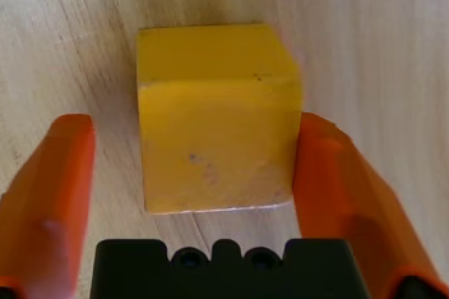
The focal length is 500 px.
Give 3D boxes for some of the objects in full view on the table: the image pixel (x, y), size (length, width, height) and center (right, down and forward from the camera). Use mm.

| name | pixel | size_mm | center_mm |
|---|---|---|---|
| yellow cube | [220, 106] | [40, 39, 40] | [-4, -12, 143] |

